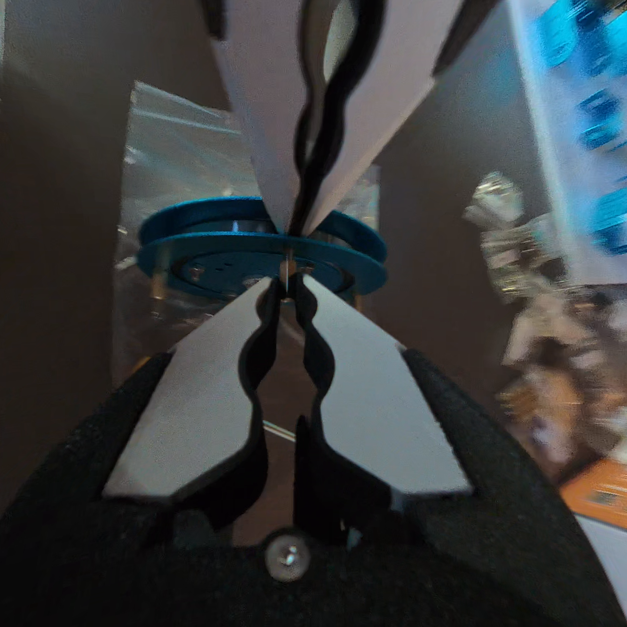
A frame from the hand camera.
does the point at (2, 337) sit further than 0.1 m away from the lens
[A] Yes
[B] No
[A] Yes

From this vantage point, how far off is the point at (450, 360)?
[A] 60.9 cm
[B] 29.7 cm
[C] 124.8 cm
[B] 29.7 cm

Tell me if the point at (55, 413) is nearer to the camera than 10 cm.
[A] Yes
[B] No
[B] No

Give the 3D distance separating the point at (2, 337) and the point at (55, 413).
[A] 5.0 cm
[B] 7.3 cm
[A] 5.0 cm

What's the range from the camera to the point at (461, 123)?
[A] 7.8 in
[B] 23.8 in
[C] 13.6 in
[C] 13.6 in

